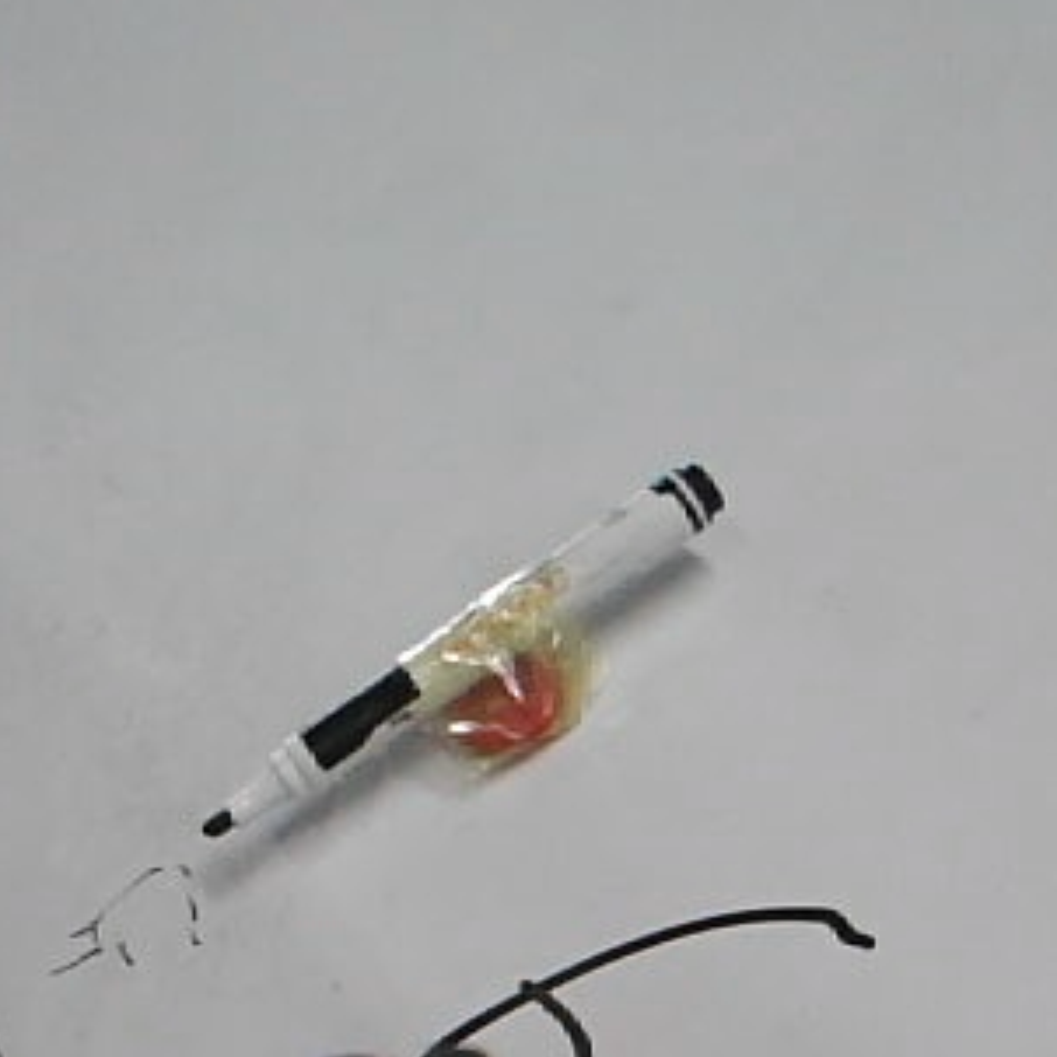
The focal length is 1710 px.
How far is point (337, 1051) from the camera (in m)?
0.36
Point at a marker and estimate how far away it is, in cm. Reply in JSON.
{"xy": [677, 505], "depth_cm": 40.0}
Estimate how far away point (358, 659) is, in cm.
42.9
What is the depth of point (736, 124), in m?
0.48
